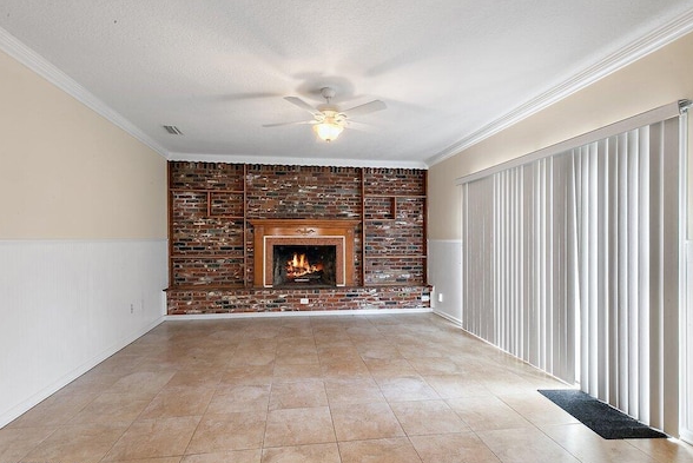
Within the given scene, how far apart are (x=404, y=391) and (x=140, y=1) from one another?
3164 mm

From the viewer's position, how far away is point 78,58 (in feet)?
7.85

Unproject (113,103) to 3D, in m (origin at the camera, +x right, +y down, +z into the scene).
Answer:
(-2.28, -1.25, 3.18)

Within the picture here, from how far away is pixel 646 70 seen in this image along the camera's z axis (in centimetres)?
223

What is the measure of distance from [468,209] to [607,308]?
2110 millimetres

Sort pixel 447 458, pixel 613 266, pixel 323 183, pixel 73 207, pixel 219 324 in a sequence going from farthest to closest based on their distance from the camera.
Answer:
pixel 323 183 → pixel 219 324 → pixel 73 207 → pixel 613 266 → pixel 447 458

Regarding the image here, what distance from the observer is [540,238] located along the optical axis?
3127 millimetres

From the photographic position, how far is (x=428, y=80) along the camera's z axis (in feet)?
9.15

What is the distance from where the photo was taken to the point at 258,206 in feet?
17.6

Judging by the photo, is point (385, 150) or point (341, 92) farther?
point (385, 150)

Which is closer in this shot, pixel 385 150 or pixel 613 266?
pixel 613 266

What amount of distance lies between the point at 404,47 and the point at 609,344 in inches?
102

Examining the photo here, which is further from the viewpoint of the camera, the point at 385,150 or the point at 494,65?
the point at 385,150

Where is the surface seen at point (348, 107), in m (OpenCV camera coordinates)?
(0.01, -1.24, 3.33)

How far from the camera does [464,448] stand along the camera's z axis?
1.94 meters

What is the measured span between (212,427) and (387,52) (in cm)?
283

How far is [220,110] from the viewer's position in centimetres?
336

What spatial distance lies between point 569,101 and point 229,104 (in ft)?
9.98

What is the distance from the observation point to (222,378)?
9.39ft

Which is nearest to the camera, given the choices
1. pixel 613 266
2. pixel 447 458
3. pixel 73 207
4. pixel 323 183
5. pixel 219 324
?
pixel 447 458

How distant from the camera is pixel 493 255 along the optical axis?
3.82 m

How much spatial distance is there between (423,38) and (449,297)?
3.74 metres

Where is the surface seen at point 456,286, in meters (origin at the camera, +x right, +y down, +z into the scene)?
(1.59, 0.81, 4.77)
